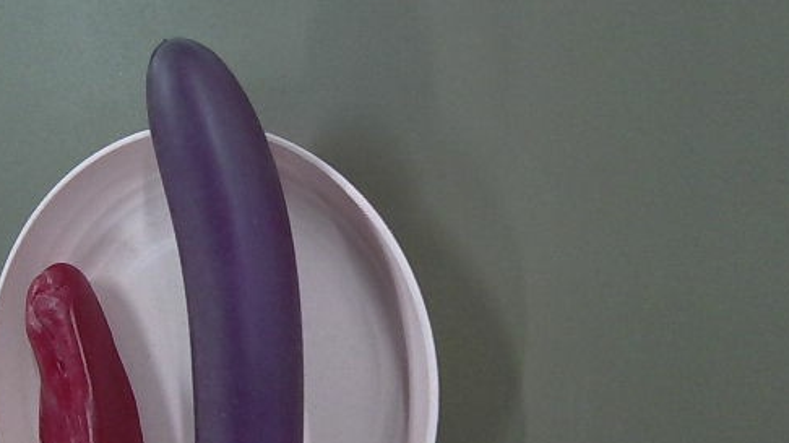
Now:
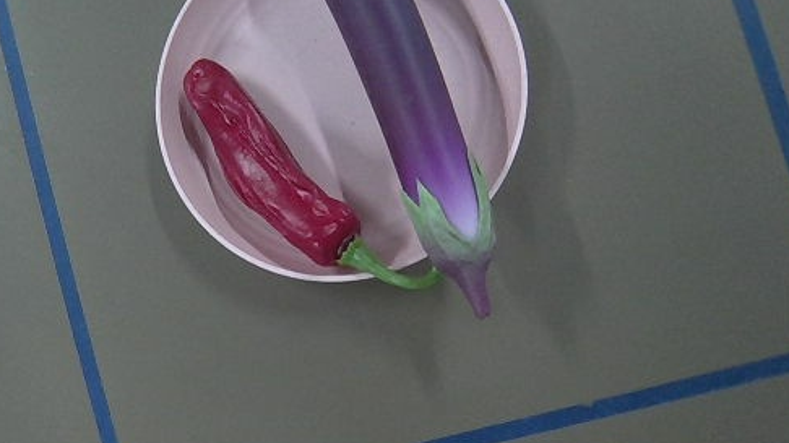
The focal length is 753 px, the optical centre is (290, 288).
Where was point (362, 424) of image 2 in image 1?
out of view
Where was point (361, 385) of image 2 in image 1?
out of view
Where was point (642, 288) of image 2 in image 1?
out of view
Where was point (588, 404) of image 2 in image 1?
out of view
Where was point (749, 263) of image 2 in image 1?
out of view
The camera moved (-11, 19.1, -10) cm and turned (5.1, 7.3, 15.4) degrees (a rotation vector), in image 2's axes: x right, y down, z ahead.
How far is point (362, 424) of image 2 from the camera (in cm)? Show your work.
In image 1: out of view, so can't triangulate
Estimated depth ≈ 42.6 cm
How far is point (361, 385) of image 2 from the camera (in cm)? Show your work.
In image 1: out of view, so can't triangulate
Estimated depth ≈ 42.7 cm
